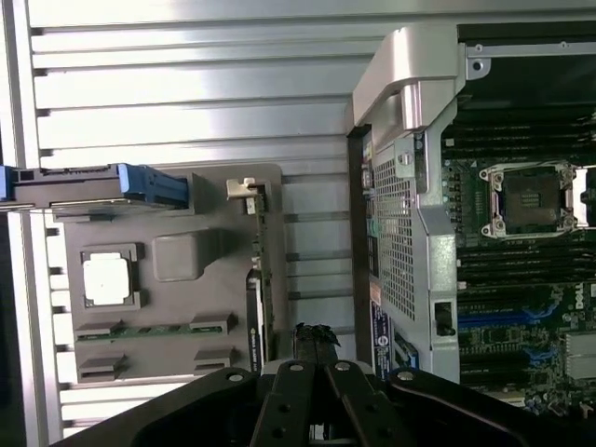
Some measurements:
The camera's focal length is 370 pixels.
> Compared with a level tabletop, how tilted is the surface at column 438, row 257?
2°
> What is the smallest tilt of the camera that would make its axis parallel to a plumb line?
1°
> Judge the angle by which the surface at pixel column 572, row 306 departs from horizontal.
2°
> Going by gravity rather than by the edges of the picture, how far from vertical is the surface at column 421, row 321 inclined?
0°
